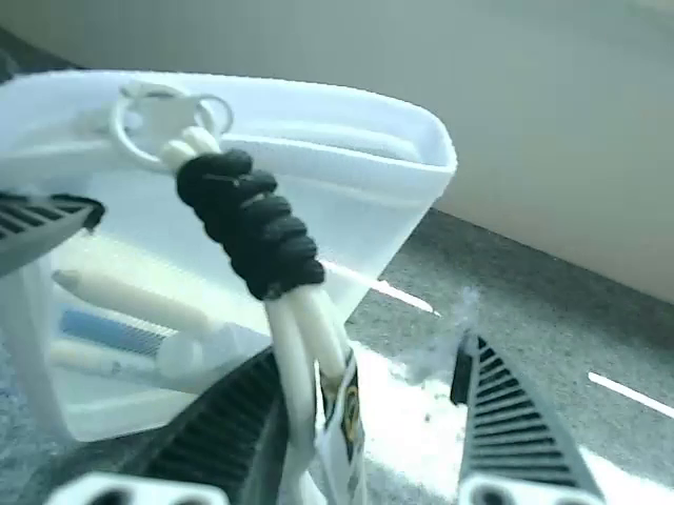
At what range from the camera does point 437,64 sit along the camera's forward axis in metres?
0.441

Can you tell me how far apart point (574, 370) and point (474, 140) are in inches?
9.08

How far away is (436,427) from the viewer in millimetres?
309

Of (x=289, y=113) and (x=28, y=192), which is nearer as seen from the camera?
(x=28, y=192)

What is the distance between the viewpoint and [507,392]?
0.337 feet

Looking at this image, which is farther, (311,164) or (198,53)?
(198,53)

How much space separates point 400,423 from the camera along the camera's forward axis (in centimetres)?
30.4

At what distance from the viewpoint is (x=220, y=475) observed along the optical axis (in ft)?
0.252

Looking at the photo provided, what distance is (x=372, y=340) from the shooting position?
35.2 centimetres

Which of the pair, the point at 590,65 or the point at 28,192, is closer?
the point at 28,192

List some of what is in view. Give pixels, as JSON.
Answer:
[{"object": "stationery", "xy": [125, 315]}]

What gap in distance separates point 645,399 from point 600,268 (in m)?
0.159

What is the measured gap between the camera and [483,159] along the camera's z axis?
18.75 inches

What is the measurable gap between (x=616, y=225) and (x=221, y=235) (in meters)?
0.472

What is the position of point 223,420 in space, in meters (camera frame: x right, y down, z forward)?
(-0.023, 0.031, 0.089)

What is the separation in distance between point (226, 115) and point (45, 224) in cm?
4.7

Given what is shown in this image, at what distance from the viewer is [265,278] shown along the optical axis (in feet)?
0.292

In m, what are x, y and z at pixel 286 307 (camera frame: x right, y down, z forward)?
(-0.012, 0.010, 0.090)
